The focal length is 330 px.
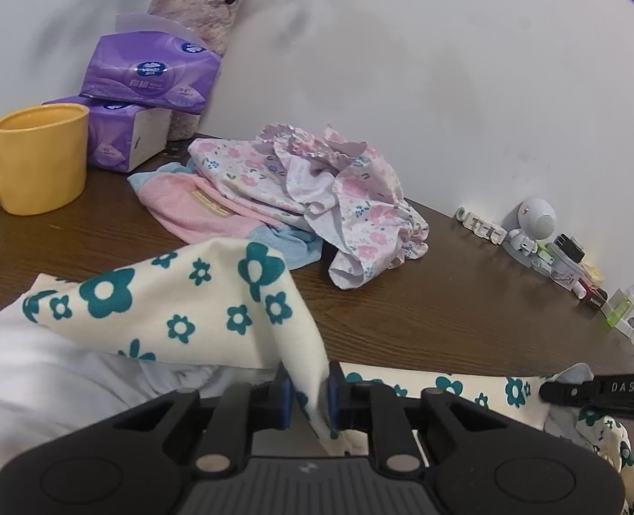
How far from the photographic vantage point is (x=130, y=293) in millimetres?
121

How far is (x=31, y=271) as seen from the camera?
152mm

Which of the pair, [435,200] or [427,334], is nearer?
[427,334]

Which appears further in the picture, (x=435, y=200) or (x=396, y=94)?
(x=435, y=200)

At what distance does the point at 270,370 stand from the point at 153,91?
0.281m

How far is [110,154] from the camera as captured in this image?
267 millimetres

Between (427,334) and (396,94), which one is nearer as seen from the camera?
(427,334)

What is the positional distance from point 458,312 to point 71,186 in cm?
37.9

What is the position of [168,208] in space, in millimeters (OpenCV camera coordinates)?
(-116, -40, 234)

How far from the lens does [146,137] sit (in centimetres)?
29.7

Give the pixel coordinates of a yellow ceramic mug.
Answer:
(36, 158)

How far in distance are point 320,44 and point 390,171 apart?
309 millimetres

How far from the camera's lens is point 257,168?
0.283 m

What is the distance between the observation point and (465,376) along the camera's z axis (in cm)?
21.1

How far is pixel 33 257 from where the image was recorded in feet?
0.530

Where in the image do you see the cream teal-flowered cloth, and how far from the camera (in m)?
(171, 300), 0.130 m

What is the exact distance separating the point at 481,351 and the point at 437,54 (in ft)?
1.503

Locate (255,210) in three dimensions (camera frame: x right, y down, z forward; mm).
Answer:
(-51, -39, 264)

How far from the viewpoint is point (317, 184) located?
0.265 m
